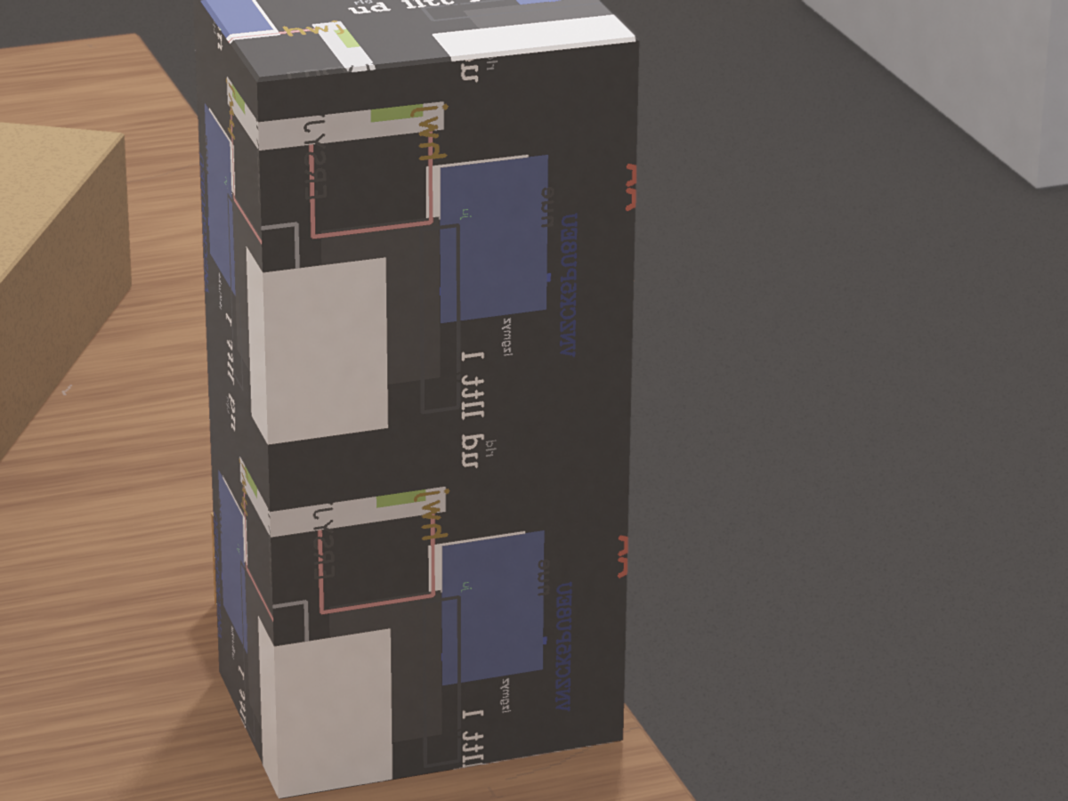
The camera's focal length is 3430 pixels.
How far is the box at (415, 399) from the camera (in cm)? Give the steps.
Physical size ≈ 10.1 cm
Opposite edges: (208, 399), (630, 399)
Size in pixels = 630 - 208 = 422 px
Depth = focal length · physical size / size in pixels = 3430 · 10.1 / 422 = 82.1 cm
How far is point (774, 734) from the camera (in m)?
2.059
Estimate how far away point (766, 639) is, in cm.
216.0
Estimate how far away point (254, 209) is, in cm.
72.5
